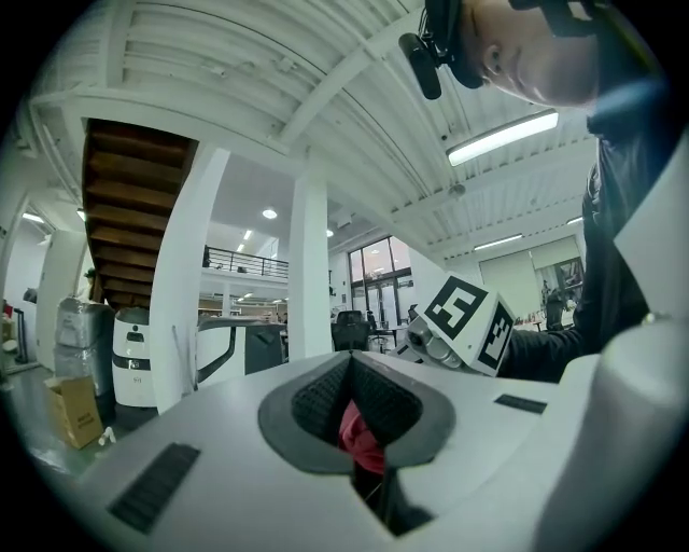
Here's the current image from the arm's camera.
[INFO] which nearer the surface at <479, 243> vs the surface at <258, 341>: surface at <258, 341>
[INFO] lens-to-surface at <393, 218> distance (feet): 8.4
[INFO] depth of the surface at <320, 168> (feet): 4.7
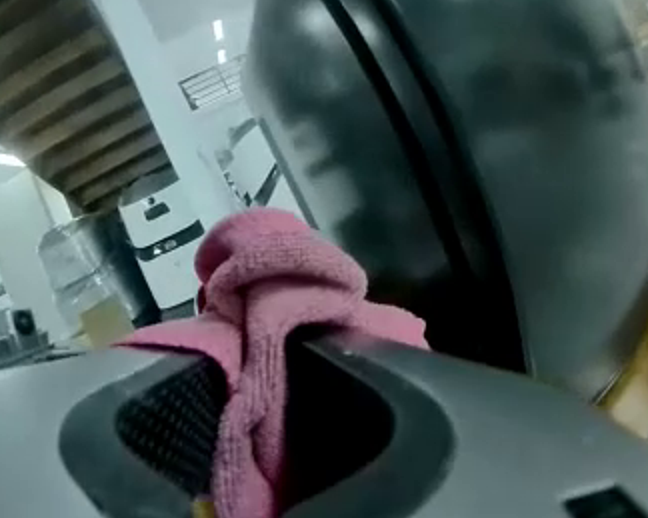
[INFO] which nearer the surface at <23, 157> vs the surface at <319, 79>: surface at <319, 79>
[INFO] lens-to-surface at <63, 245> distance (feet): 5.5
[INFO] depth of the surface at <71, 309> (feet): 5.8
